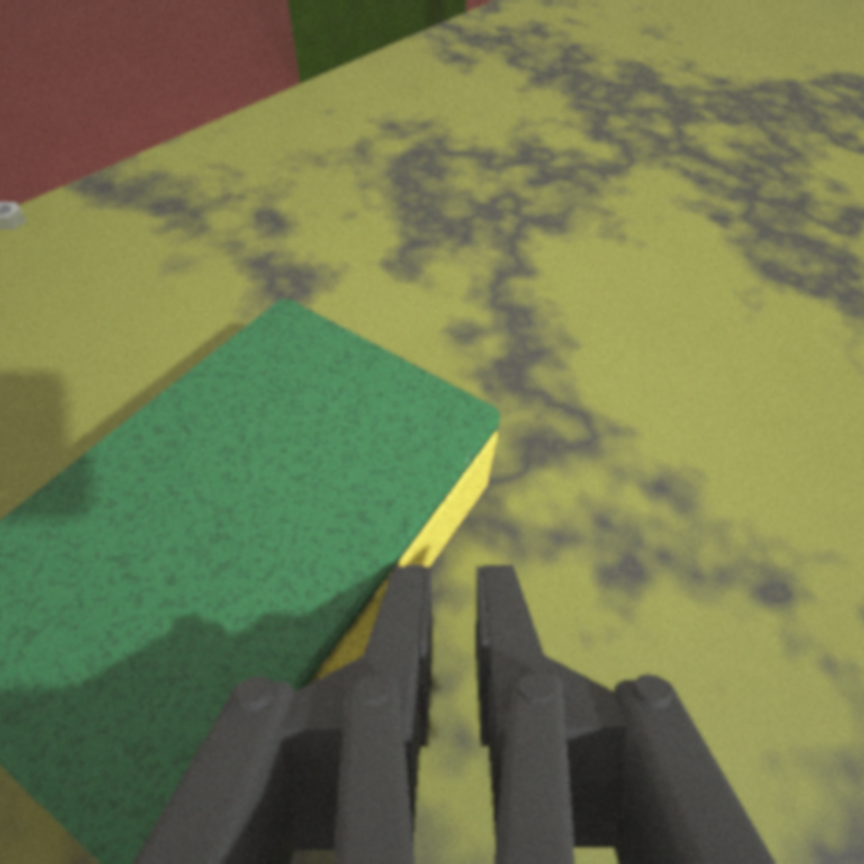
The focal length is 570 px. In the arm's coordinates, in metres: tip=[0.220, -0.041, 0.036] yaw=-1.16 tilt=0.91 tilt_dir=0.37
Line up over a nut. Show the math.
Nut: at (5, 214)
Where the gripper would land if it went straight down: (447, 648)
Error right in the image ~ -0.162 m
Error up in the image ~ 0.150 m
Image right, in the arm's axes = (cos(yaw), sin(yaw)) = (cos(-1.16), sin(-1.16)) = (0.399, -0.917)
Image up, in the arm's axes = (-sin(yaw), cos(yaw)) = (0.917, 0.399)
Move = error right * image right + error up * image up = -0.162 * (0.399, -0.917) + 0.150 * (0.917, 0.399) = (0.073, 0.208) m
Target = tip + move = (0.220, -0.041) + (0.073, 0.208) = (0.293, 0.167) m
Distance to move = sqrt(0.073**2 + 0.208**2) = 0.220 m
Already lined up (within 0.02 m)? 0.220 >= 0.02, so no
